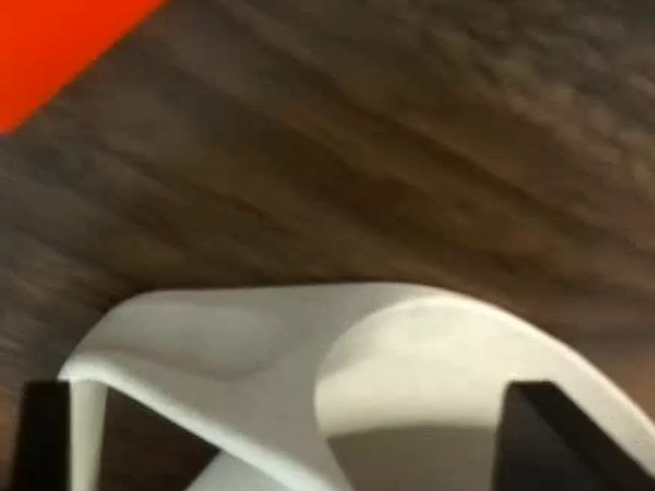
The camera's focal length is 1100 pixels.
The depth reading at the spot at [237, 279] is 19.2 centimeters.
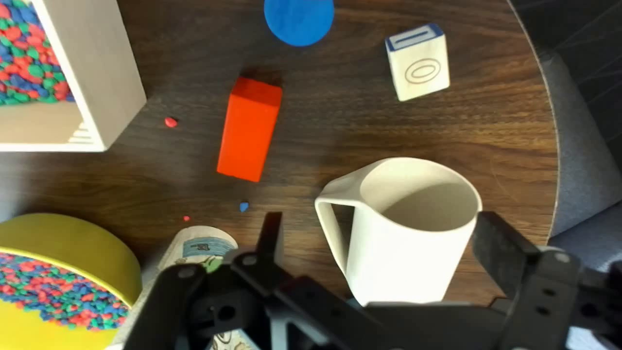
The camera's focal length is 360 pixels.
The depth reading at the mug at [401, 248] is 21.9 centimeters.
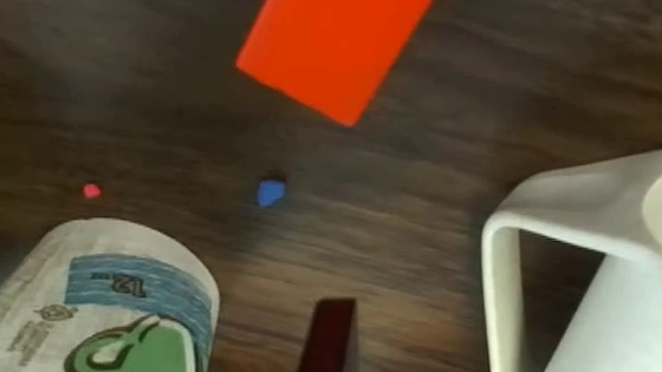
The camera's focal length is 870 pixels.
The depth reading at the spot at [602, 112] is 21.5 centimeters.
